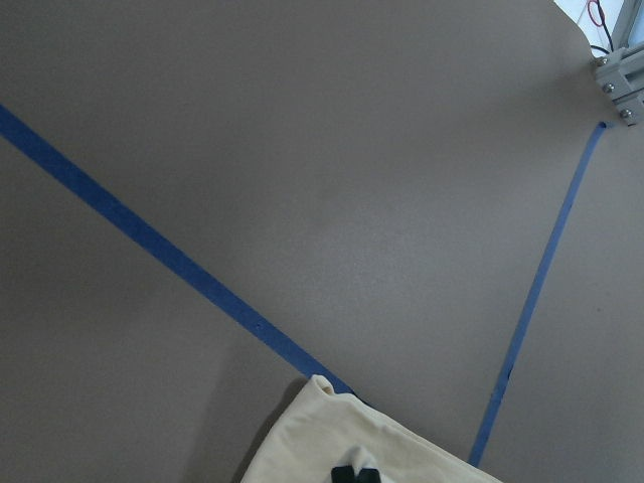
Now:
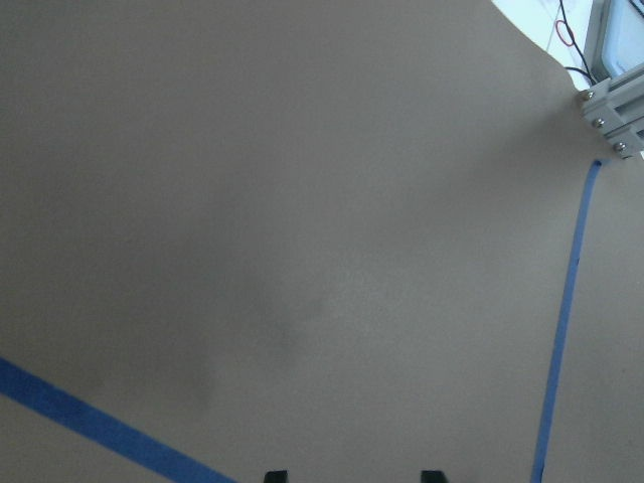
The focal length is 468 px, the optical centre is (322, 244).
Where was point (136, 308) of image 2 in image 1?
[188, 158]
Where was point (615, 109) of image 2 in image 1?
[625, 75]
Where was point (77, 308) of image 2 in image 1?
[143, 148]
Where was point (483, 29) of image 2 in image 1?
out of view
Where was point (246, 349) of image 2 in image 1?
[272, 211]
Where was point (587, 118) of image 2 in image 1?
[598, 82]
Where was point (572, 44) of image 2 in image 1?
[601, 25]
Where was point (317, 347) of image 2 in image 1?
[330, 223]
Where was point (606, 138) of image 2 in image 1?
[614, 104]
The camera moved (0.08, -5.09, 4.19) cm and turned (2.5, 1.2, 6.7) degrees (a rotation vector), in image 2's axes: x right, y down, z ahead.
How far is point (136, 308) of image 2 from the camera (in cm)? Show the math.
Same point in image 1: (188, 158)
Lens distortion: small
Corrected for the turn = (188, 158) rotated by (-2.5, -1.2, -6.7) degrees = (170, 195)
Disparity in y = 195 - 308 = -113 px
Pixels from centre = 195 - 244 = -49 px
Depth = (focal length * move down - pixels from centre * move ahead) / disparity = (468 * (-5.09) - (-49) * 4.19) / (-113) = (-2382.12 - (-205.31)) / (-113) = -2176.81 / (-113) = 19.3 cm
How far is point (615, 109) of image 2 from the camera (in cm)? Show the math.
Same point in image 1: (625, 75)
Lens distortion: small
Corrected for the turn = (625, 75) rotated by (-2.5, -1.2, -6.7) degrees = (587, 67)
Disparity in y = 67 - 109 = -42 px
Pixels from centre = 67 - 244 = -177 px
Depth = (focal length * move down - pixels from centre * move ahead) / disparity = (468 * (-5.09) - (-177) * 4.19) / (-42) = (-2382.12 - (-741.63)) / (-42) = -1640.49 / (-42) = 39.1 cm
